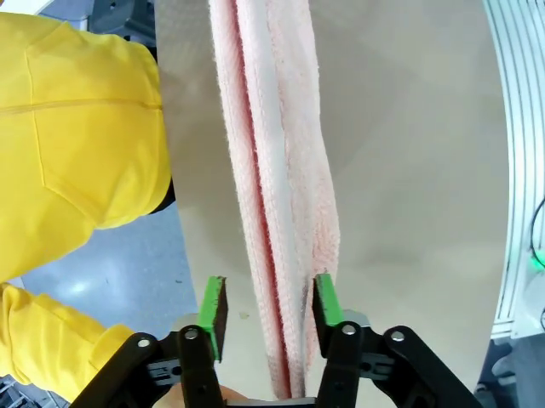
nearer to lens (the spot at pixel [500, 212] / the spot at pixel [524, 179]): the spot at pixel [500, 212]
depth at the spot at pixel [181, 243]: 161 cm
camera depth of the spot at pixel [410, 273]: 48 cm
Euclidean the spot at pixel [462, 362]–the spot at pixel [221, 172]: 61 cm
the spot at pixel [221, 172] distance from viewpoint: 53 cm
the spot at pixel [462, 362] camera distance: 49 cm
